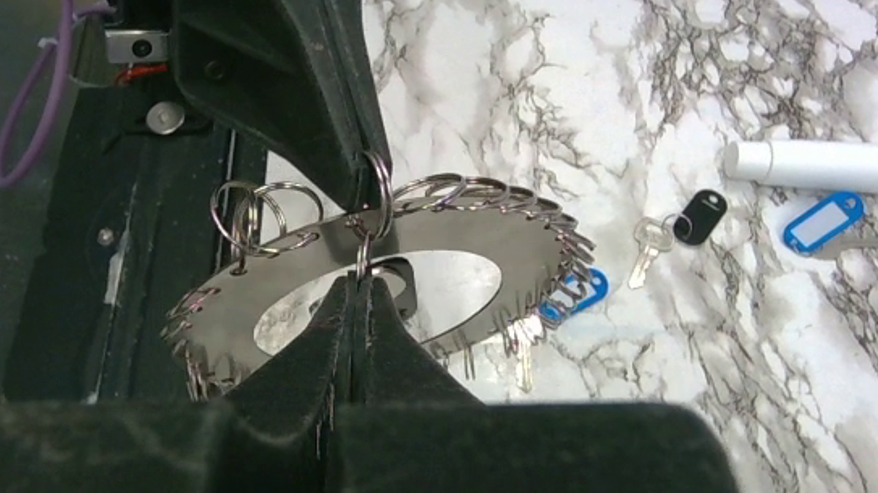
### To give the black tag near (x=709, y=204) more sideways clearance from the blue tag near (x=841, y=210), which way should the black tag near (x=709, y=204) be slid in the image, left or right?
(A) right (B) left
B

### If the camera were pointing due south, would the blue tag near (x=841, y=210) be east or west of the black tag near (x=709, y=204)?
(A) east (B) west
B

